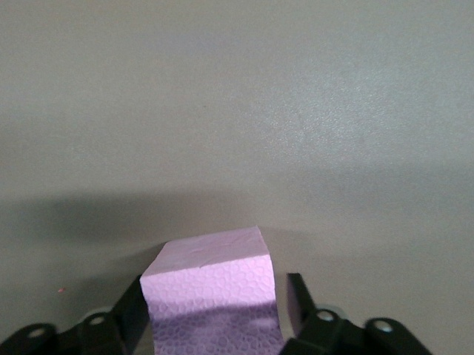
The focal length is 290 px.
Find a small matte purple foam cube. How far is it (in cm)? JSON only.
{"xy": [208, 286], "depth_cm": 12.7}
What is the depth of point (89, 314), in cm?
11.0
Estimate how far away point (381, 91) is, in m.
0.19
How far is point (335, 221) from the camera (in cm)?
19.3
